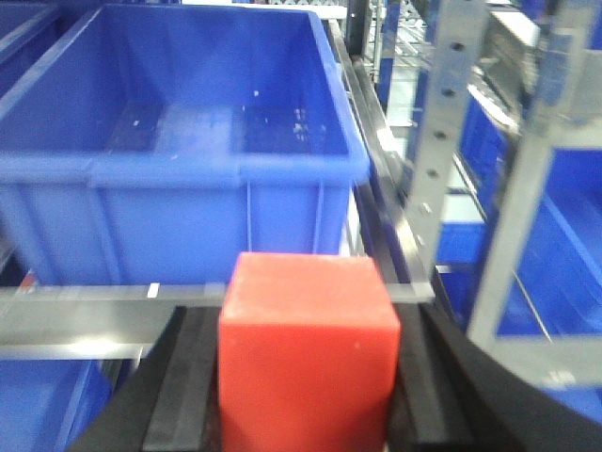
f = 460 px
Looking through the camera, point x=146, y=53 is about 80.5 centimetres away.
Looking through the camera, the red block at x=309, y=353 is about 10.7 centimetres away.
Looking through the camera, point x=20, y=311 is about 48.7 centimetres away.
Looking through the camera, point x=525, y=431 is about 7.0 centimetres away.
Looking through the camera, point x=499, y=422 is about 7.2 centimetres away.
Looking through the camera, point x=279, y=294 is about 10.3 centimetres away.
